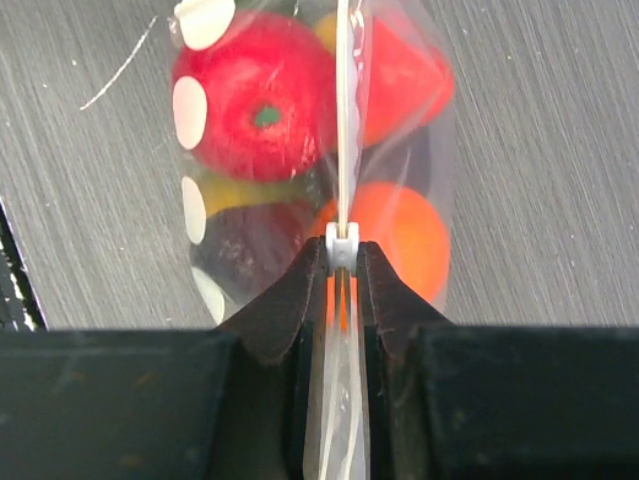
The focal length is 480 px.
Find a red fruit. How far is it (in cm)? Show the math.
Location: (255, 93)
Edge pixels: (253, 11), (253, 178)
Size in pixels = 178 - 11 = 167 px
True size ≈ 6.7 cm
Depth = focal length · true size / size in pixels = 480 · 6.7 / 167 = 19.3 cm
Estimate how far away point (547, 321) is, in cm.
38.0
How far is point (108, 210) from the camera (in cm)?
31.2
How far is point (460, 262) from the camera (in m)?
0.37
